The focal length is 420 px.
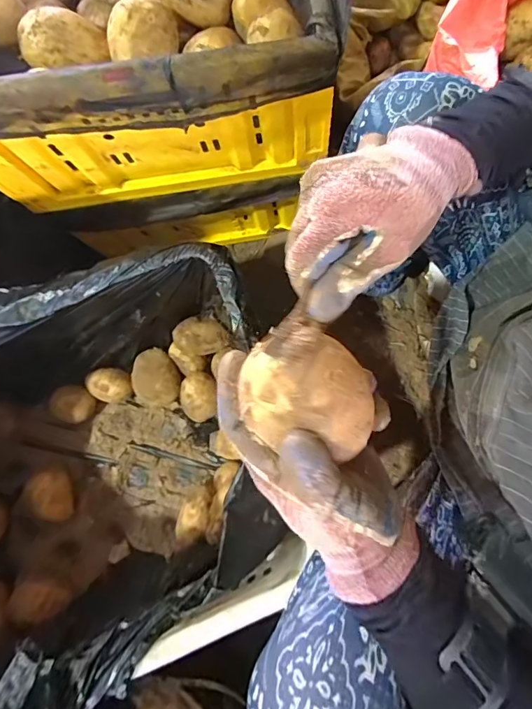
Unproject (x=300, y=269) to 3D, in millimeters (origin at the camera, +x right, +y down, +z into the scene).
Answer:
(20, -50, 228)

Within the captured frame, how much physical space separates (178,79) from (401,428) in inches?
23.24

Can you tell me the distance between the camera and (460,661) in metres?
0.27

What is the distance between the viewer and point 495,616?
292mm

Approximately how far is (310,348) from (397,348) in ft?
1.73

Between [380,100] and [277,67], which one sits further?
[277,67]

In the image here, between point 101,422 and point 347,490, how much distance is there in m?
0.58

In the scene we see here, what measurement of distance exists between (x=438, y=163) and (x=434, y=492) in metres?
0.28

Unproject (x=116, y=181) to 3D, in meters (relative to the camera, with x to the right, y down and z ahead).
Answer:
(-0.189, -0.226, 0.522)

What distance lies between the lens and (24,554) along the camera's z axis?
2.413ft

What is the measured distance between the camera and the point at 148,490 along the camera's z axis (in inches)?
29.19

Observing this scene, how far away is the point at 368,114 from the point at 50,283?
0.38 metres

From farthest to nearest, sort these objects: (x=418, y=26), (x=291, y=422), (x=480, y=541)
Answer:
(x=418, y=26) > (x=480, y=541) > (x=291, y=422)

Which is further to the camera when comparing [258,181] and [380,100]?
[258,181]

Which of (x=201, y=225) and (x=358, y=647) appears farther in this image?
(x=201, y=225)

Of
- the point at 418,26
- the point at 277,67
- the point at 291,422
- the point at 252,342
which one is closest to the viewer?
the point at 291,422

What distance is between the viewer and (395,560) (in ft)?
0.91

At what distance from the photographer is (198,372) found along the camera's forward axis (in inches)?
27.74

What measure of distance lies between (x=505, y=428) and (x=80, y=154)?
0.50 m

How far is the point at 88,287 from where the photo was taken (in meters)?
0.48

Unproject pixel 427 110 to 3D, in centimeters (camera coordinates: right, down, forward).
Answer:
(12.4, -18.8, 27.4)

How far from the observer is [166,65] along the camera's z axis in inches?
13.06

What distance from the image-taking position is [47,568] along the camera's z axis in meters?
0.72
